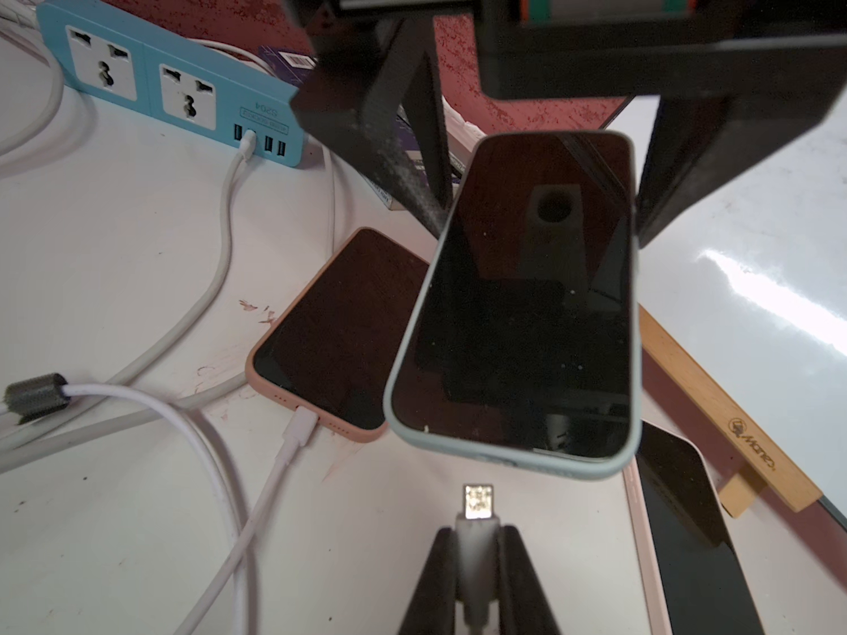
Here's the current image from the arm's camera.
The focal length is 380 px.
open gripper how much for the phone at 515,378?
6.9 cm
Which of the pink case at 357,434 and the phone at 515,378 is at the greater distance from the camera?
The pink case
